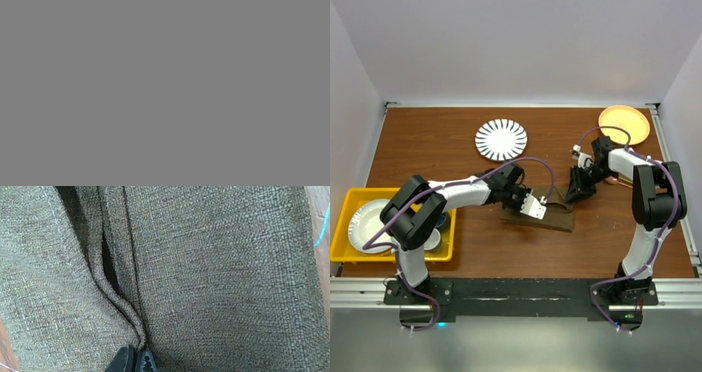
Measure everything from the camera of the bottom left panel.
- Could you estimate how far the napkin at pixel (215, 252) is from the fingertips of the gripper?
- 2.4 in
